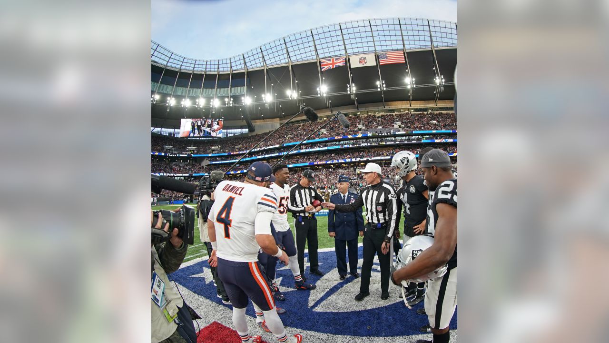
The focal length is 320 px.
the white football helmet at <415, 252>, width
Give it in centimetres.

27.2 cm

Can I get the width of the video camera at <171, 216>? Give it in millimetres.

240 mm

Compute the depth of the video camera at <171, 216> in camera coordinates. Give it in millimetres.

1893 mm

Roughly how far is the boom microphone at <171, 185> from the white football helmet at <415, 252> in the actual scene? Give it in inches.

58.6 in

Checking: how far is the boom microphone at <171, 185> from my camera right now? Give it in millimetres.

1862 mm

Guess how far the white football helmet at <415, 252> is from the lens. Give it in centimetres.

195.1 cm

